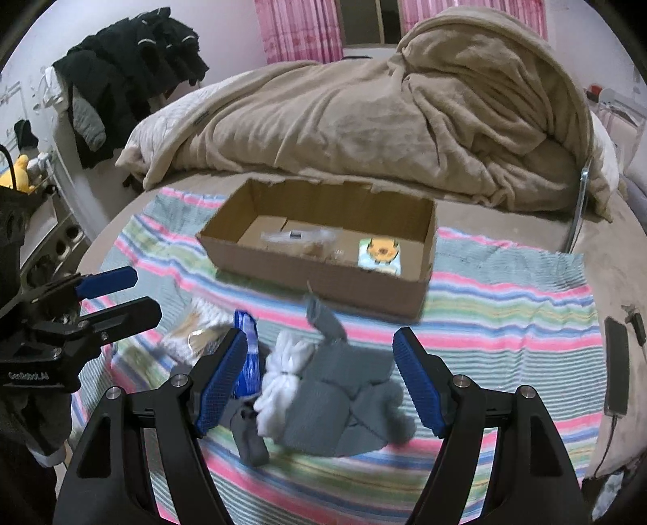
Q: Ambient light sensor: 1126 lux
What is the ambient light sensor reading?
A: 1126 lux
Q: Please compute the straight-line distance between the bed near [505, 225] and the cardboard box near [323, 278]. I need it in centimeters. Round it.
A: 36
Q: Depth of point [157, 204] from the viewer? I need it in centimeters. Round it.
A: 41
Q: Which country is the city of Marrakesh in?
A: Marrakesh is in Morocco.
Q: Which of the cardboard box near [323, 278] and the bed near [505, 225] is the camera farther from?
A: bed
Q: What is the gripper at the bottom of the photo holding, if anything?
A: It doesn't appear to be holding anything.
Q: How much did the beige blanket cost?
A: Can't tell from the photo.
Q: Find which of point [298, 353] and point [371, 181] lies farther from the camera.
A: point [371, 181]
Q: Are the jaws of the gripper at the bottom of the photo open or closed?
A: The jaws are open.
